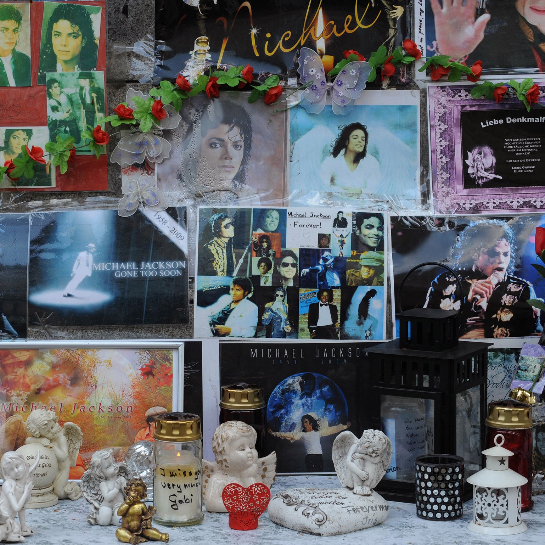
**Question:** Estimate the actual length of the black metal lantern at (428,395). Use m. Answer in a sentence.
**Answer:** The length of the black metal lantern at (428,395) is about 0.30 m.

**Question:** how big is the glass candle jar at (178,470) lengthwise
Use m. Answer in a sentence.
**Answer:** In the real world, the longest dimension of the glass candle jar at (178,470) is about 0.14 m.

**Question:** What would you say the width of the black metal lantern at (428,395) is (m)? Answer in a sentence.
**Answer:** For the black metal lantern at (428,395), the width is 0.14 m.

